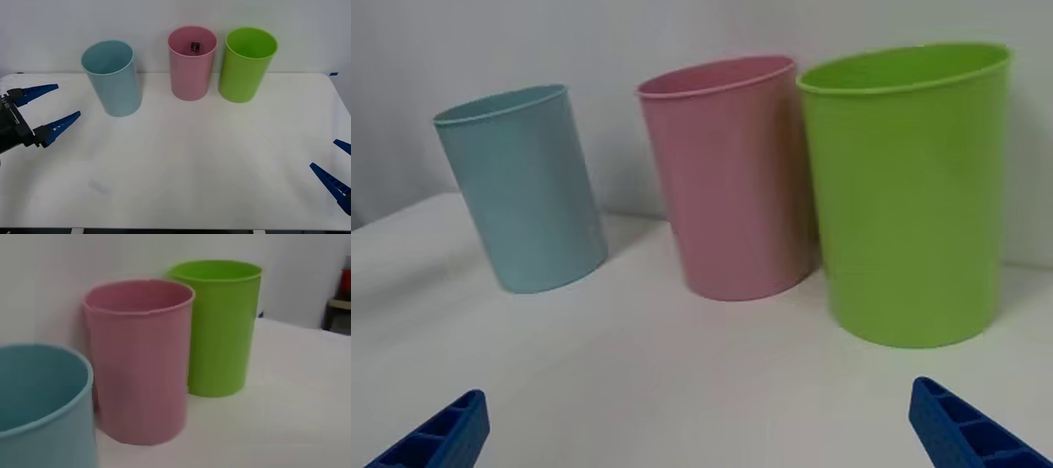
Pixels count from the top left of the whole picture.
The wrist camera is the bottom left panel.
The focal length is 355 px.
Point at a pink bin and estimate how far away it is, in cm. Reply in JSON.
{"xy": [140, 369], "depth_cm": 49.7}
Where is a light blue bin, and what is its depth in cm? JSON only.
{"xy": [19, 467], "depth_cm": 26.6}
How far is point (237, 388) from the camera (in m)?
0.68
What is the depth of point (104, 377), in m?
0.53
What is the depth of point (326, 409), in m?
0.62
